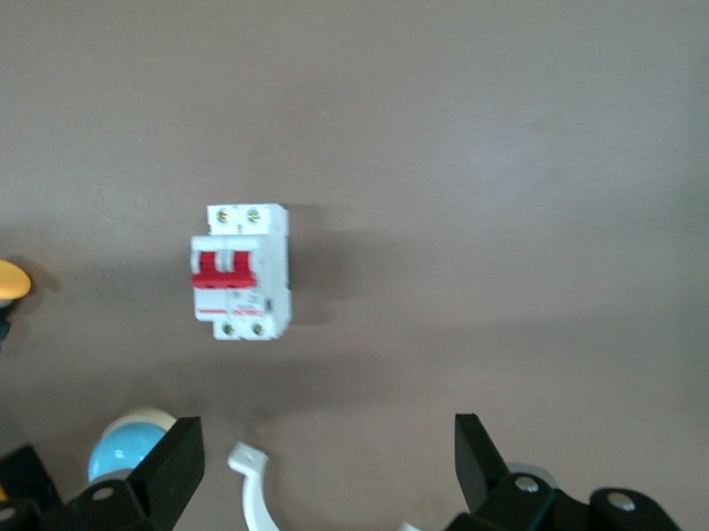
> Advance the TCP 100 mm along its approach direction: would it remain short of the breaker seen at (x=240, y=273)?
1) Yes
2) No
2
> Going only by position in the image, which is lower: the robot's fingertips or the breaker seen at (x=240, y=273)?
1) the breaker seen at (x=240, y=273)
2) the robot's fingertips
2
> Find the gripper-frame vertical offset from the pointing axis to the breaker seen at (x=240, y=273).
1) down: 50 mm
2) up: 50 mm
2
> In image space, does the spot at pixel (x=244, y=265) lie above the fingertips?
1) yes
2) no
1
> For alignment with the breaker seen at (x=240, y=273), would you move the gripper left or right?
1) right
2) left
2
